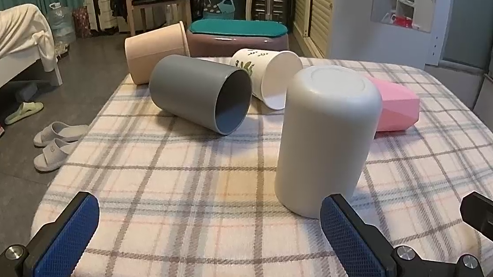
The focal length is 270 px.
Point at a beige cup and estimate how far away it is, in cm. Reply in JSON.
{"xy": [146, 48], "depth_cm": 36.2}
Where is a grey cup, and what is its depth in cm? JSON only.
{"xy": [210, 94], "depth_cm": 25.7}
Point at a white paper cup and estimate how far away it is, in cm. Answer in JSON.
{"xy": [271, 70], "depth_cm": 30.2}
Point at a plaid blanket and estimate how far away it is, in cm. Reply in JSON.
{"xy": [195, 241], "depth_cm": 18.3}
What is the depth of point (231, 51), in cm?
75.8
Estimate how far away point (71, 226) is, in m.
0.081
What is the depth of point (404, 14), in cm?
222.6
